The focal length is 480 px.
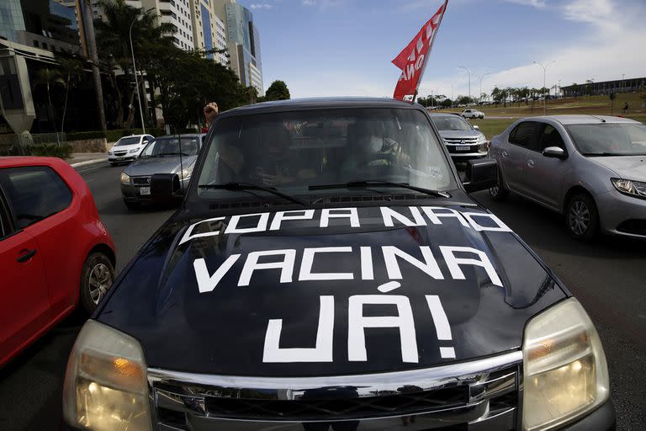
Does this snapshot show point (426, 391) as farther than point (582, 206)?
No

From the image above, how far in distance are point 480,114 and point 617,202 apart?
68.1 m

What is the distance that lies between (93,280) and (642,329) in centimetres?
475

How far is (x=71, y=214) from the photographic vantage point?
13.7ft

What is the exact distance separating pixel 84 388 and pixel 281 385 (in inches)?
26.6

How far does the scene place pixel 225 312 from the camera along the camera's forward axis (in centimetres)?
165

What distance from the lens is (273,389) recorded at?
4.53ft

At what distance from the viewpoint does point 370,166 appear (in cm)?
273

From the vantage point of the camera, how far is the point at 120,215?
32.4ft

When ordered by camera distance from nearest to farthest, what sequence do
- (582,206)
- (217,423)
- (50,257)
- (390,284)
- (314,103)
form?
(217,423), (390,284), (314,103), (50,257), (582,206)

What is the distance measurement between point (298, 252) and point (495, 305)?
802mm

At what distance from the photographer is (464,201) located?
2594mm

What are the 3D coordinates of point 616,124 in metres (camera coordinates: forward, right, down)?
(7.50, 4.61, -1.43)

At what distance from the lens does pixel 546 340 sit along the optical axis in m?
1.57

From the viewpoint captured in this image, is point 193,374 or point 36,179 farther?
point 36,179

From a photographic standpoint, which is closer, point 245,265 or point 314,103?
point 245,265

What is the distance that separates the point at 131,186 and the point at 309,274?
9236mm

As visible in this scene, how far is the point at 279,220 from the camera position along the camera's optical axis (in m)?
2.32

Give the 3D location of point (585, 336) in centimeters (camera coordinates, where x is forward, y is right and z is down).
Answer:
(164, 90, 41)

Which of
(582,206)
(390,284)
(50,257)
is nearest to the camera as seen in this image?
(390,284)

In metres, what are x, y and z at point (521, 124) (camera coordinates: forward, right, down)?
(8.91, 3.72, -1.71)

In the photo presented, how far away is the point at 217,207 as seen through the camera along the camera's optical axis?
256 centimetres

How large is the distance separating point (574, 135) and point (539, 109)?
77.1m
